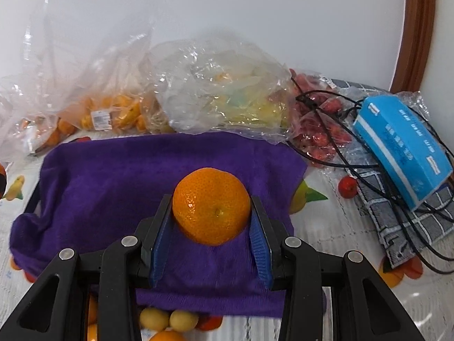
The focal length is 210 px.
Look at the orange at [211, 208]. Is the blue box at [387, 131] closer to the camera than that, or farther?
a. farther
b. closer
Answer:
a
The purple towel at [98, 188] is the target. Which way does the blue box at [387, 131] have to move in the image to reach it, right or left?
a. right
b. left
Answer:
b
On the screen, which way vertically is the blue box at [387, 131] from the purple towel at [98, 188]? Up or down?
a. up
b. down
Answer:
a
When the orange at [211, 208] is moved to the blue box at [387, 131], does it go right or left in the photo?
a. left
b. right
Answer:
b
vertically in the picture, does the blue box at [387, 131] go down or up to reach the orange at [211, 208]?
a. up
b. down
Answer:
b
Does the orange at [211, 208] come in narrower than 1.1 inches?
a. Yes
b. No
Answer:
b
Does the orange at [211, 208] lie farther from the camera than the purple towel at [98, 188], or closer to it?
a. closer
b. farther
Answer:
a
